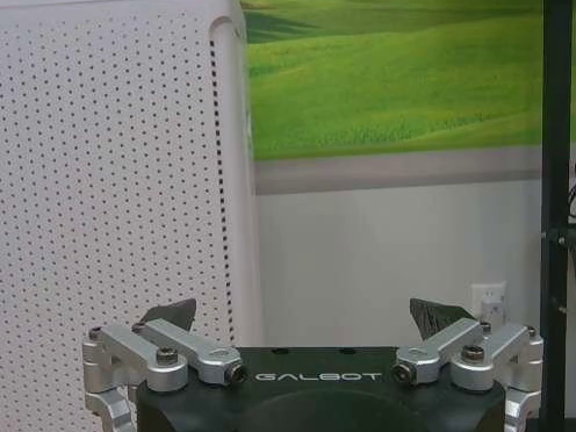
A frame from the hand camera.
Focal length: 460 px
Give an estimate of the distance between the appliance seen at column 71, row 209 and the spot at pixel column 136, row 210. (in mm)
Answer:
94 mm.
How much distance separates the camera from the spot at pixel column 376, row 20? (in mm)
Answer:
1056 mm.
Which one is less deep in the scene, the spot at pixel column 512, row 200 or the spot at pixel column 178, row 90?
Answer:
The spot at pixel column 178, row 90.
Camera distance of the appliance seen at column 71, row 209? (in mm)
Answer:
649 mm.
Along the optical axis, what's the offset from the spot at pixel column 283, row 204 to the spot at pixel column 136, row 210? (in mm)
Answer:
-476 mm.
